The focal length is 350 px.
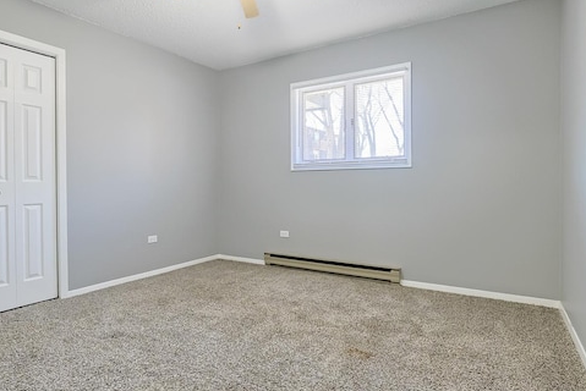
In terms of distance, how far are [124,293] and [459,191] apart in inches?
132

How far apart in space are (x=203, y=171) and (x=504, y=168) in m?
3.43

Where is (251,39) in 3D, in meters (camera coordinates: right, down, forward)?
(-0.47, -1.74, 3.87)

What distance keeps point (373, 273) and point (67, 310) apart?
2916mm

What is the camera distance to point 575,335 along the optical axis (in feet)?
7.87

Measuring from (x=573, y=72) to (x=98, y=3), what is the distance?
376 centimetres

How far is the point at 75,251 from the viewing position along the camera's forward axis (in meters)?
3.26

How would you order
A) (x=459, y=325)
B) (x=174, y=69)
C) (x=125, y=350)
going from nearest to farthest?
(x=125, y=350) < (x=459, y=325) < (x=174, y=69)

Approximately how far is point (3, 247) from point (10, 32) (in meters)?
1.79

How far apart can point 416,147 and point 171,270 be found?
3121mm

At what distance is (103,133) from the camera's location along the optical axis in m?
3.48

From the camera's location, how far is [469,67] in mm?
3378

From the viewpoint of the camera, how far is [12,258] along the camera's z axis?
2.83 m

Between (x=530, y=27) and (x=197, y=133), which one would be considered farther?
(x=197, y=133)

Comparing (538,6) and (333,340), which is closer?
(333,340)

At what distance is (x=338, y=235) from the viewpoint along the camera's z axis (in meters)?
4.11

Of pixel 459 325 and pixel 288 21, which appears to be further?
pixel 288 21

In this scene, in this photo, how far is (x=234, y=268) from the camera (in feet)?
14.4

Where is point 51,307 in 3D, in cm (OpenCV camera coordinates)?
(-206, 96, 289)

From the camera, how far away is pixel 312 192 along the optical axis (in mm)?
4271

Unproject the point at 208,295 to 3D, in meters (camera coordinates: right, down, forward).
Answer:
(-0.81, 0.94, 3.30)

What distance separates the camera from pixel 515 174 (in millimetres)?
3219

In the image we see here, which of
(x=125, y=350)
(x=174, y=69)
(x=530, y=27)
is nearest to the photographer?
(x=125, y=350)
